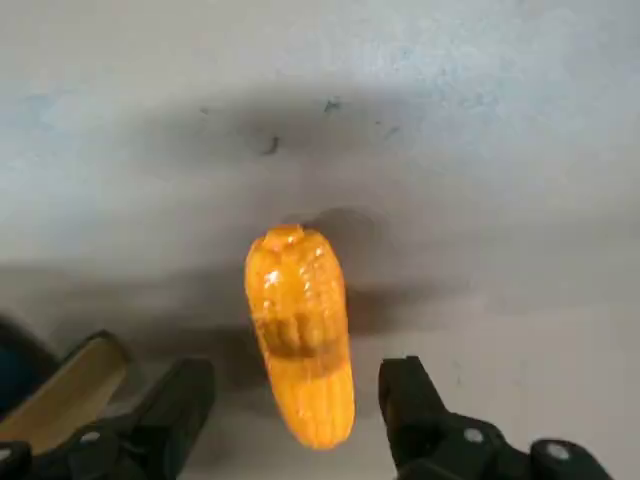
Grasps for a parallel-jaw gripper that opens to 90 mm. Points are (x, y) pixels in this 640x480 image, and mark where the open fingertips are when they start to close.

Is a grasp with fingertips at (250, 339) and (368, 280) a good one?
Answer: Yes

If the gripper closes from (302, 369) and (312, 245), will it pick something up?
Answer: No

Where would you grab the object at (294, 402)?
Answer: [[249, 334], [370, 330]]

